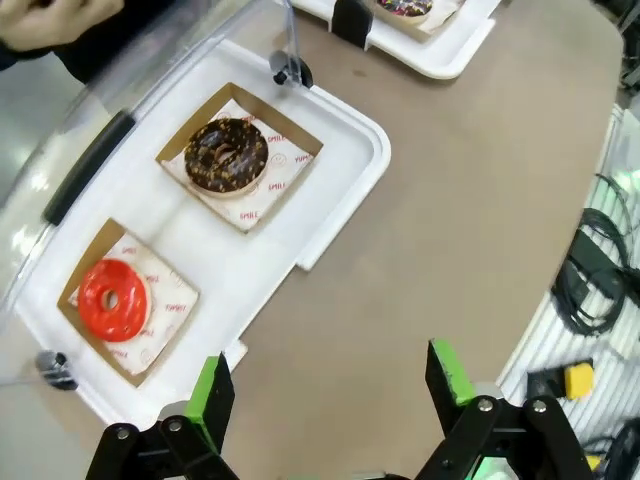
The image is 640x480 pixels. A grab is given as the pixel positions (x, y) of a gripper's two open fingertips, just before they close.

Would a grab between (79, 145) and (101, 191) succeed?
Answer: Yes

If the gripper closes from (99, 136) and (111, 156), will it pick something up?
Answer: Yes

